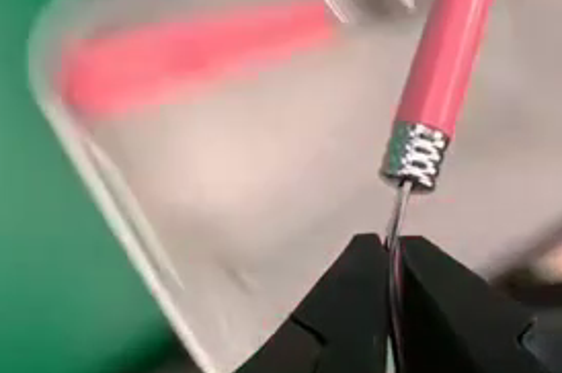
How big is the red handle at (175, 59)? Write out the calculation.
Actual span ~ 11.0 cm
Edges: (59, 88), (336, 19)
Span in the image = sqrt((336 - 59)**2 + (88 - 19)**2) = 285 px
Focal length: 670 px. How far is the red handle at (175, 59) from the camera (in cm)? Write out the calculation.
Distance = focal length * actual span / span in the image = 670 * 11.0 / 285 = 25.9 cm
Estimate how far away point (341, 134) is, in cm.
28.7
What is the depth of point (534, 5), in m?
0.27
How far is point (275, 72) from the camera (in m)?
0.27
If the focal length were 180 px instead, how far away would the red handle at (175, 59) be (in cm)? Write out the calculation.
Distance = focal length * actual span / span in the image = 180 * 11.0 / 285 = 6.9 cm
